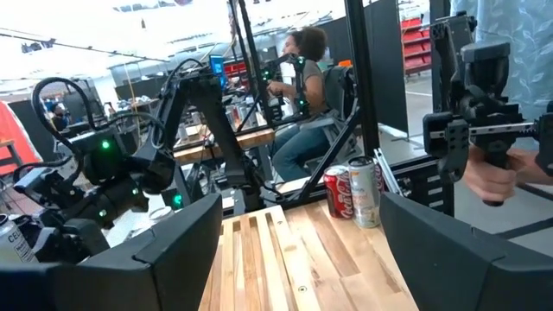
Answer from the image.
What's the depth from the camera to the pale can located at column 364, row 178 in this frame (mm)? 606 mm.
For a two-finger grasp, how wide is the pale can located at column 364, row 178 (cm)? 6.1 cm.
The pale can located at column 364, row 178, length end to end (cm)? 16.6 cm.
